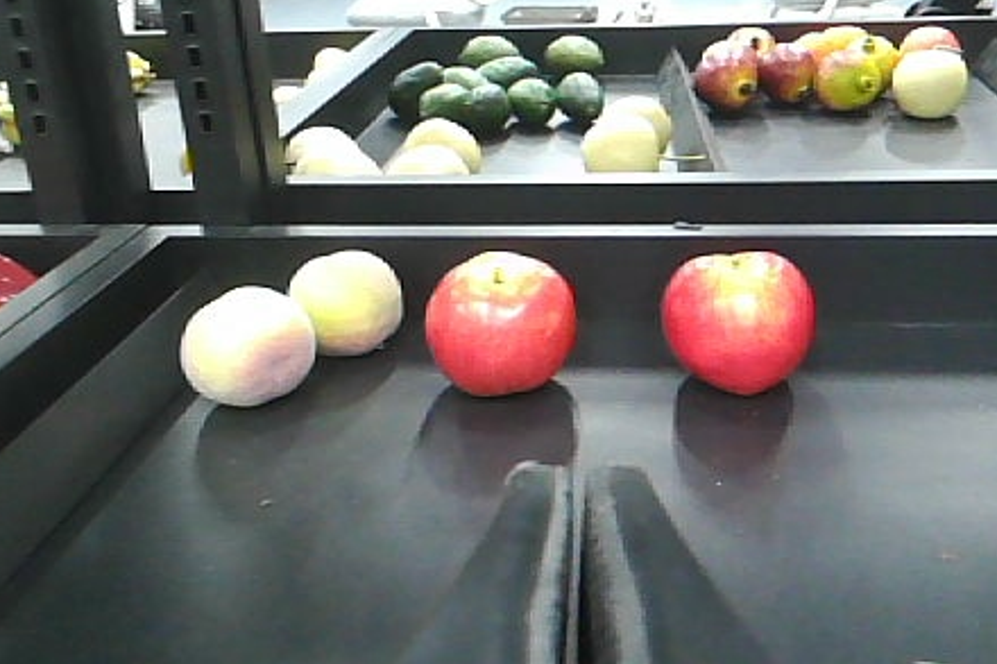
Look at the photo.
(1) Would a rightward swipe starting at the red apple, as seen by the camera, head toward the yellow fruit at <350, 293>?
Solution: No.
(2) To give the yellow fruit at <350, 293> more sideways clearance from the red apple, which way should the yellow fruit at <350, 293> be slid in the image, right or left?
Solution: Left.
